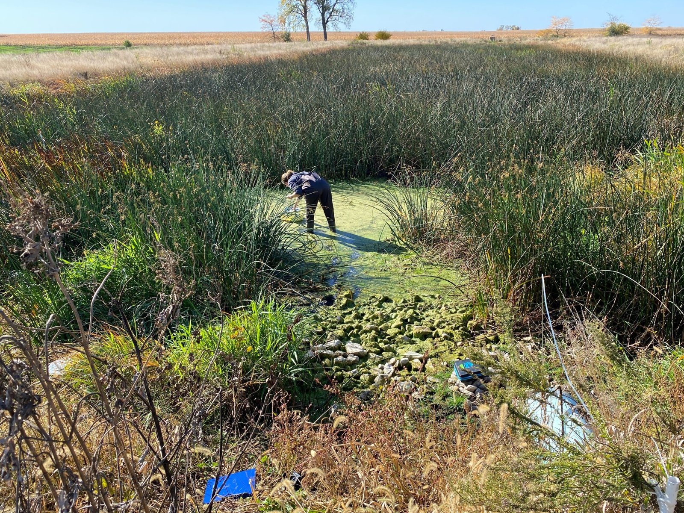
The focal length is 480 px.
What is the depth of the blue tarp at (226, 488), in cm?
203.9
